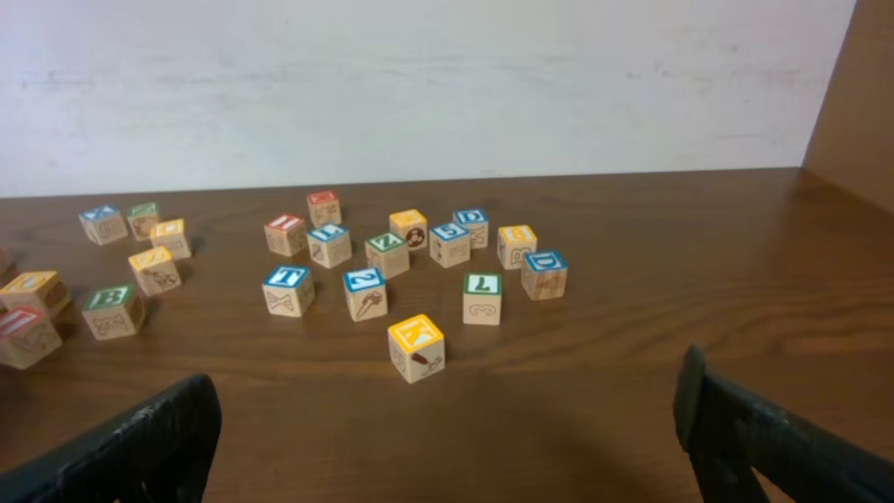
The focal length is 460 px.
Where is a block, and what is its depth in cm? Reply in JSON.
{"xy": [414, 336], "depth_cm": 30.9}
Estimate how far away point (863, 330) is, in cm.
35.0
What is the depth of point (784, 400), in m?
0.295
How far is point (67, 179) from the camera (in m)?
0.585
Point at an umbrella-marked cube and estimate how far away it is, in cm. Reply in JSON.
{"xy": [104, 225], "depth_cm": 47.7}
